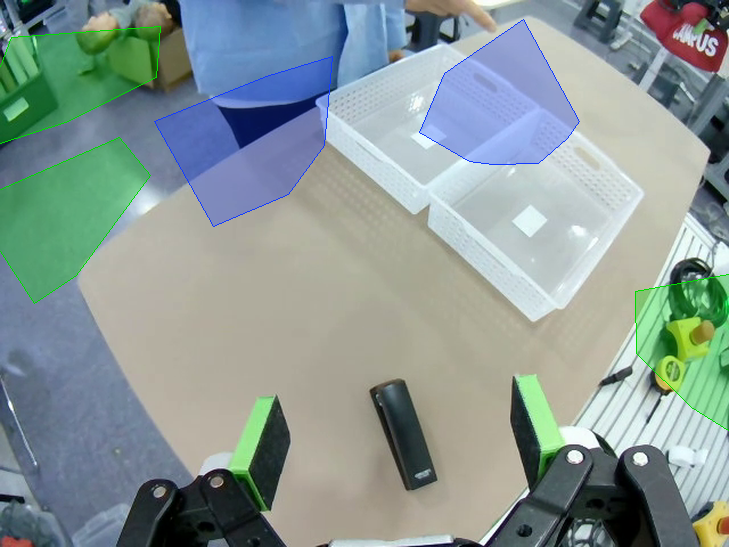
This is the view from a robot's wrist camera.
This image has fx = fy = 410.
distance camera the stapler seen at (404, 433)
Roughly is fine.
16 in
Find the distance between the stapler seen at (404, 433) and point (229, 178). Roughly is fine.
17 in
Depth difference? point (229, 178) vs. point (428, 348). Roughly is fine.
4 in
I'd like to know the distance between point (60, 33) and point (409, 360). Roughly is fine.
159 in
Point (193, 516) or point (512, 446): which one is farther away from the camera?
point (512, 446)
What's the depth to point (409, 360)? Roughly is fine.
18 in
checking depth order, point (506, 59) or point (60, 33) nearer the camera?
point (506, 59)
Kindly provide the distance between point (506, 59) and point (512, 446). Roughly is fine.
30 in
